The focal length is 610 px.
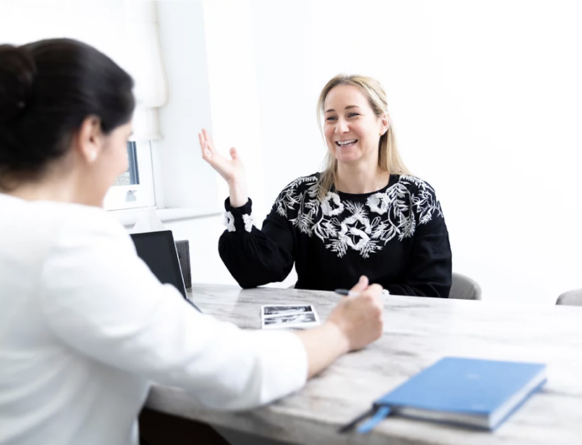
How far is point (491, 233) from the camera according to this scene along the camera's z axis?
9.73ft

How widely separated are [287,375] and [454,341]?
1.44ft

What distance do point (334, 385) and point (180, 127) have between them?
2207mm

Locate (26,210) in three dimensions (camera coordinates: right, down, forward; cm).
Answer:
(-38, -2, 88)

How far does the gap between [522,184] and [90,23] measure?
2.06 meters

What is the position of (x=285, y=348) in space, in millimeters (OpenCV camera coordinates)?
(-10, 208, 1005)

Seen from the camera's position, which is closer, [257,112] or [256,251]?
[256,251]

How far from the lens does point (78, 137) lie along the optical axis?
0.93m

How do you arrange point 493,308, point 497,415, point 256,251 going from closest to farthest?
point 497,415 → point 493,308 → point 256,251

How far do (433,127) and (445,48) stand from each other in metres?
0.38

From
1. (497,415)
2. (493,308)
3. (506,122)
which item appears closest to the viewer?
(497,415)

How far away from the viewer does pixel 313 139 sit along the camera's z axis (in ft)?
11.2

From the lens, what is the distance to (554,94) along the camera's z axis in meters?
2.75

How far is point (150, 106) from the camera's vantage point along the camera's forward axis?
9.78 feet

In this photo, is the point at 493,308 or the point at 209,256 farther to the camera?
the point at 209,256

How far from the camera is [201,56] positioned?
115 inches

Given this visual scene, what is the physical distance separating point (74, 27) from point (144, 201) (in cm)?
89

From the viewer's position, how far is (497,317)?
1.44 m

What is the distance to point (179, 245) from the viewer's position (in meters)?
2.08

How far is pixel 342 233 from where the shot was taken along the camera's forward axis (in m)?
2.09

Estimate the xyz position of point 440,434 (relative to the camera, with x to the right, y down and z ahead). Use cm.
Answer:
(20, 29, 83)

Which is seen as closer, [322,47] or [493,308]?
[493,308]

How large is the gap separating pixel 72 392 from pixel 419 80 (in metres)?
2.54
